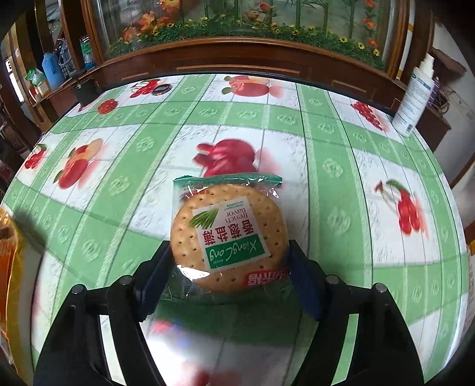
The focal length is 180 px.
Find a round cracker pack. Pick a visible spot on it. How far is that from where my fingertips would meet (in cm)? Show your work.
Where the fingertips would meet: pixel (228, 242), depth: about 13.1 cm
Round cracker pack: pixel (228, 235), depth: about 10.6 cm
Ahead = object depth - fingertip depth = 10.6 - 13.1 = -2.5 cm
Right of the fingertips: about 0.0 cm
Down from the fingertips: about -1.1 cm
Straight-line distance = sqrt(ahead^2 + right^2 + down^2) = sqrt((-2.5)^2 + 0.0^2 + (-1.1)^2) = 2.7 cm
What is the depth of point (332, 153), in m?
0.170
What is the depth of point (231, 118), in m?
0.203
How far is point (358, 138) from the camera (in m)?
0.184
